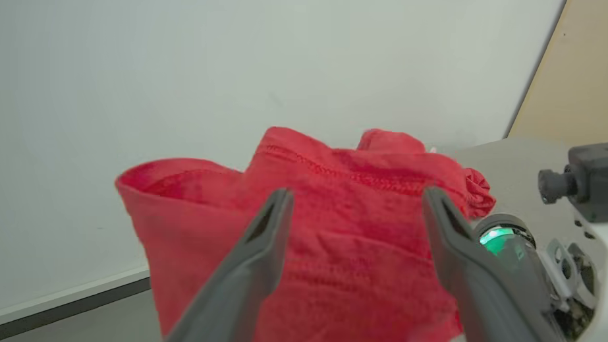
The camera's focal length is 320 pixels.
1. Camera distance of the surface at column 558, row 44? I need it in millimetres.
Close to 1127 millimetres.
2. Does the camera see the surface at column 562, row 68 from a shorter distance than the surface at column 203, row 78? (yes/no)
no
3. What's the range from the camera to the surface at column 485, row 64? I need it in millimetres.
1067 millimetres, roughly.
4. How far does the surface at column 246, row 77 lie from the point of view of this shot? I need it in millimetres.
624 millimetres.
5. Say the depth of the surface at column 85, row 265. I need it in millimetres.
628 millimetres or so.
